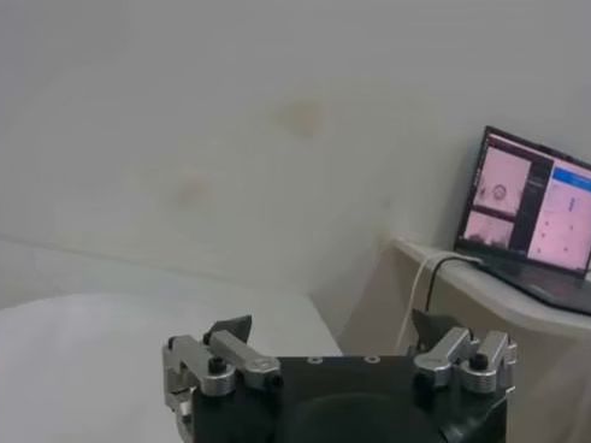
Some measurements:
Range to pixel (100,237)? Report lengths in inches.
Estimated at 26.8 inches.
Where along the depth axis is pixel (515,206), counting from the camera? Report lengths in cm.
Somewhere near 80.7 centimetres.
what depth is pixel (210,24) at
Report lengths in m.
Close to 0.664 metres.
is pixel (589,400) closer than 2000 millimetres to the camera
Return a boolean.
true
